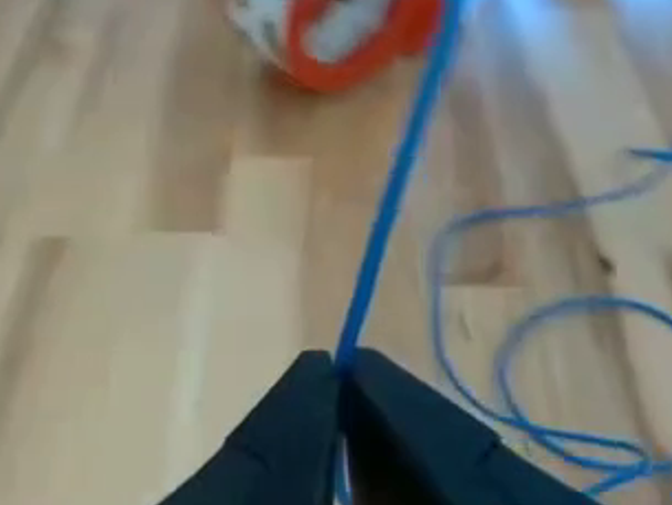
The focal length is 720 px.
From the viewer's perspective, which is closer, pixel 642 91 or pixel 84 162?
pixel 84 162

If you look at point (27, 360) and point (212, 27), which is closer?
point (27, 360)

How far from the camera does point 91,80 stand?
1.278 feet

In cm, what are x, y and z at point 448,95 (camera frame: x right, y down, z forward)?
(5.9, -8.4, 39.4)

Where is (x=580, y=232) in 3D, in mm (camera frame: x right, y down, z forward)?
(108, -9, 334)

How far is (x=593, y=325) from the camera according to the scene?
30.1 cm

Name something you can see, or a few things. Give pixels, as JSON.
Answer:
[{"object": "thin blue cord", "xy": [402, 166]}]

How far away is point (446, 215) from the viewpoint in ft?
1.104

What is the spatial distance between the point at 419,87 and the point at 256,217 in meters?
0.126

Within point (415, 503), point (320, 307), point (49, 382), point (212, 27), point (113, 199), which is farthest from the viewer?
point (212, 27)

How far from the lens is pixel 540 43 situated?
430 mm

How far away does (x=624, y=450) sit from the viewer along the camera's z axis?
26.5cm

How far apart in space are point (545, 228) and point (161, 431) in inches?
7.55

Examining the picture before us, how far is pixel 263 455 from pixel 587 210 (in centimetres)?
30.3

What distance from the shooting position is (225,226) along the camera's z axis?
0.325 m

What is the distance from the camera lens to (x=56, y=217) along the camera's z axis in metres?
0.322

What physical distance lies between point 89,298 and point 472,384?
0.160 metres

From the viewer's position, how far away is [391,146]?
0.365 m
